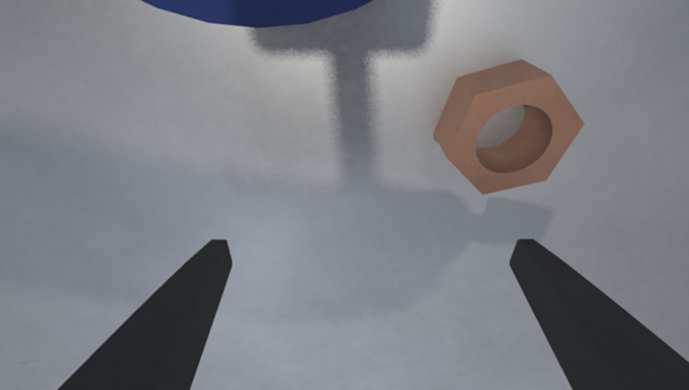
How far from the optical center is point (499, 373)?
0.759ft

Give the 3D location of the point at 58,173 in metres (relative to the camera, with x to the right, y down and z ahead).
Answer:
(-0.120, -0.009, 0.144)

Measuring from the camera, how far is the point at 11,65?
0.392 feet

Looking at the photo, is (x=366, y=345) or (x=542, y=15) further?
(x=366, y=345)

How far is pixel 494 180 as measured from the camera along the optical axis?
0.401 ft

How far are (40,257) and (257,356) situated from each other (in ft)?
0.427

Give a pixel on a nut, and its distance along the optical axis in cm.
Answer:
(526, 145), 12.6 cm

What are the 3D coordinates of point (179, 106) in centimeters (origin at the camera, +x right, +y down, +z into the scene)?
(-6.2, -3.3, 12.8)

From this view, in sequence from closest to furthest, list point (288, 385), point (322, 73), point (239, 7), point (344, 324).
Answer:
point (239, 7)
point (322, 73)
point (344, 324)
point (288, 385)

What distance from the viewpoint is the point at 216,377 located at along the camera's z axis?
234mm

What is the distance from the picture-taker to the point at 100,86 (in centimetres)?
12.4

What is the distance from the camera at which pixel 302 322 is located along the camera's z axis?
7.90 inches

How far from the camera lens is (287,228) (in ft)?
0.528

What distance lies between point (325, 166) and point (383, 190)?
28 millimetres

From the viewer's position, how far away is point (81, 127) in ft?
0.434

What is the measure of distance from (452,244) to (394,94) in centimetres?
8.1

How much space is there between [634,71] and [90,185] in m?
0.218

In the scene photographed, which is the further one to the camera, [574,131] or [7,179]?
[7,179]
